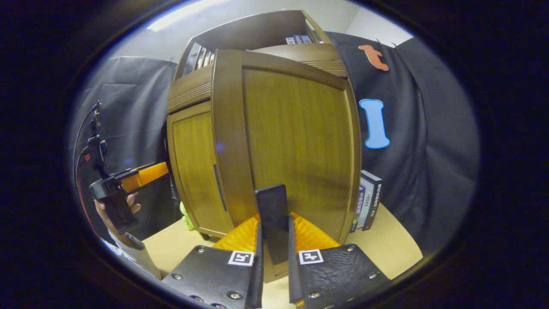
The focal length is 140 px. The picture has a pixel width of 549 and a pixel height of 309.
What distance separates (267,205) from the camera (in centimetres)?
12.4

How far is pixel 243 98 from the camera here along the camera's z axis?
134 mm

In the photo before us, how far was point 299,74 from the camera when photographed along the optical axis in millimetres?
161

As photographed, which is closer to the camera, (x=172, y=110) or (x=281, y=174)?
(x=281, y=174)

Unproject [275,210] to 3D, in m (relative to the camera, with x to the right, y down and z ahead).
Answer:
(0.000, 0.059, 0.127)

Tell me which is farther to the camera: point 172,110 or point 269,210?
point 172,110

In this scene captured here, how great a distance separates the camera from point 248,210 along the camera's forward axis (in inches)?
5.55

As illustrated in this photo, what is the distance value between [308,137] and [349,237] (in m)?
0.546

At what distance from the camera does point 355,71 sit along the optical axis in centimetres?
56.1

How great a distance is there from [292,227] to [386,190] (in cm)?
86.7

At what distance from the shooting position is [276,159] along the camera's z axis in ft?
0.522

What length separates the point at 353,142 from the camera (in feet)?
0.728

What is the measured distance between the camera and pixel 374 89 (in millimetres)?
558

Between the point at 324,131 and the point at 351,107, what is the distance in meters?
0.099

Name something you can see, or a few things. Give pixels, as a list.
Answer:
- wooden floor (394, 249)

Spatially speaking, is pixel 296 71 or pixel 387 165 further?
pixel 387 165

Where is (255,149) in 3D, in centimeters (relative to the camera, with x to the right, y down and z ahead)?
(-2.2, -1.1, 14.7)

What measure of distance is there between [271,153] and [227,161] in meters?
0.051
